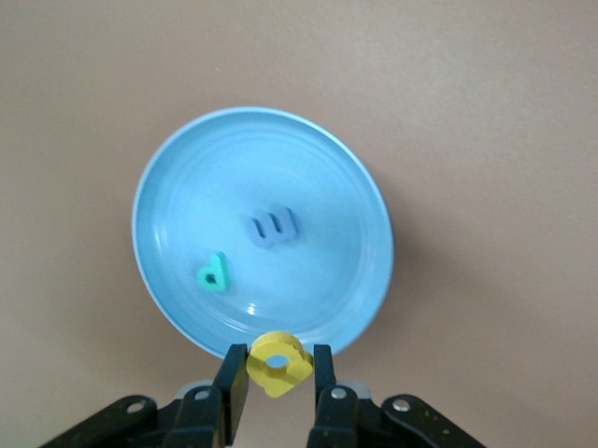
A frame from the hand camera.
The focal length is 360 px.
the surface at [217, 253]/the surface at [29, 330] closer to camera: the surface at [217, 253]
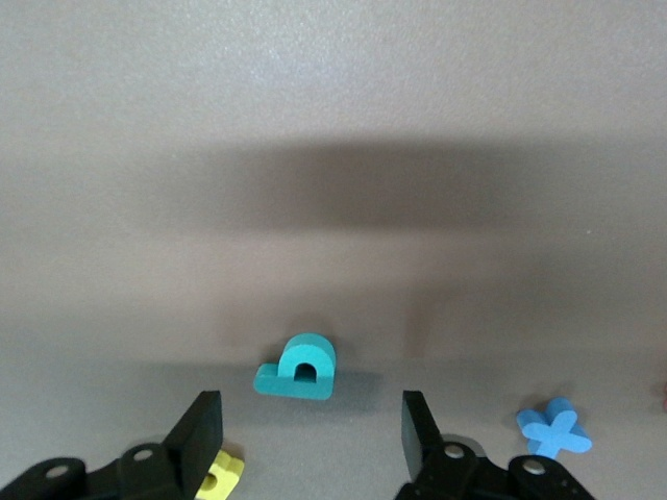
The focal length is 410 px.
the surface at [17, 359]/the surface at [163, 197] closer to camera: the surface at [163, 197]
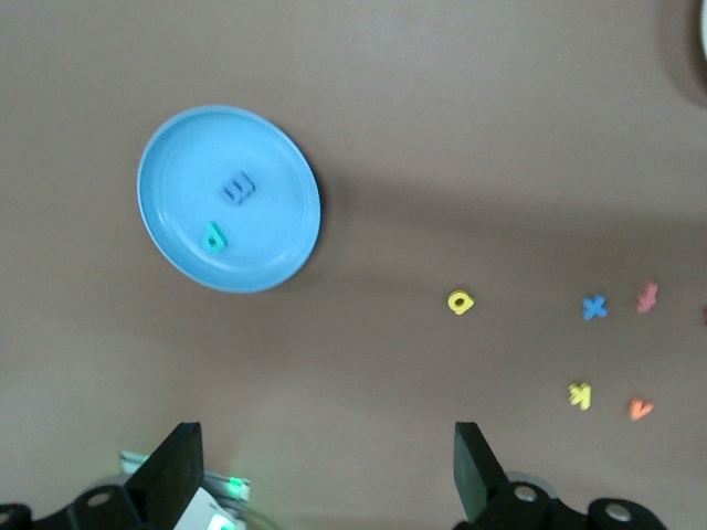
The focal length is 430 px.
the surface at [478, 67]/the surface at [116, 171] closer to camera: the surface at [478, 67]
